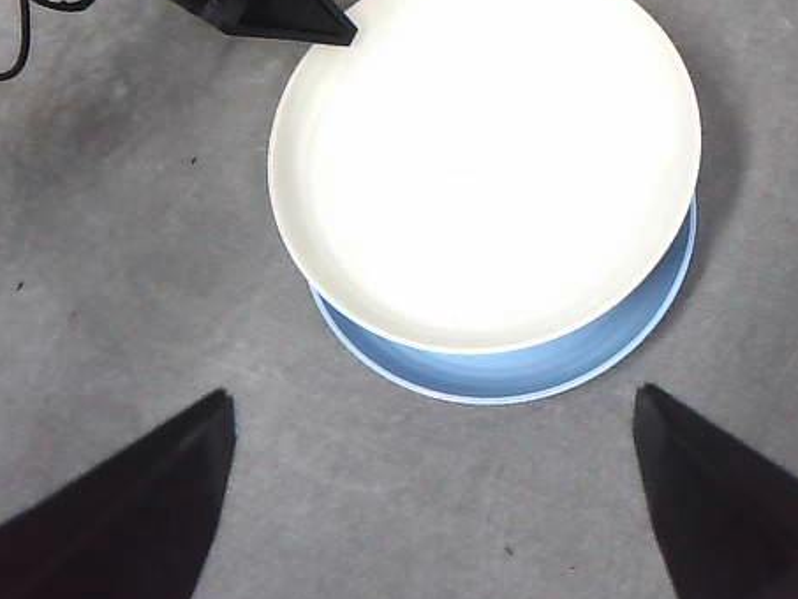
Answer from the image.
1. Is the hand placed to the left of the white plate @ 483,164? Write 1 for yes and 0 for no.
1
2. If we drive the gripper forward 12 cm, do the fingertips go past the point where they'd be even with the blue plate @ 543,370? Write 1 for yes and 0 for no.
0
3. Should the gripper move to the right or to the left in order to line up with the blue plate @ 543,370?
right
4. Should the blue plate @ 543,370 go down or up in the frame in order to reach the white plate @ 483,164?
up
